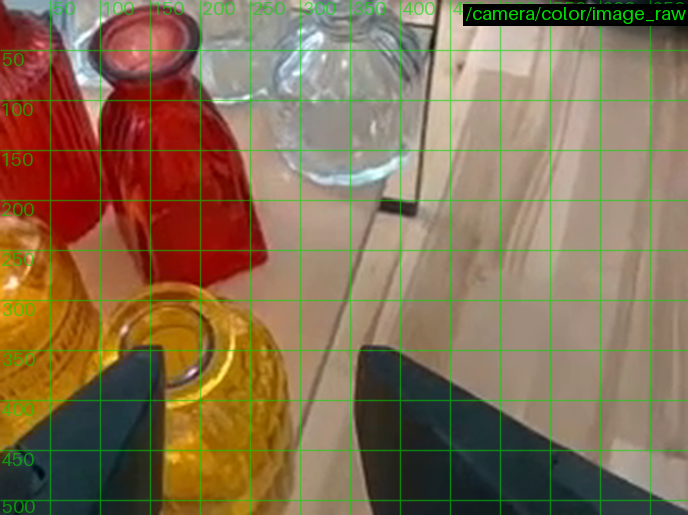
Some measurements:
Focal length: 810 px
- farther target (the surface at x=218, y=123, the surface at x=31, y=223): surface at x=218, y=123
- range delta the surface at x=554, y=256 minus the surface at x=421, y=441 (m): 0.432
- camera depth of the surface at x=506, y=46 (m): 0.629
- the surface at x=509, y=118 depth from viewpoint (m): 0.585
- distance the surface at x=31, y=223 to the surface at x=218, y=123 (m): 0.088
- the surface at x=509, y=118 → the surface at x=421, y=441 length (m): 0.522
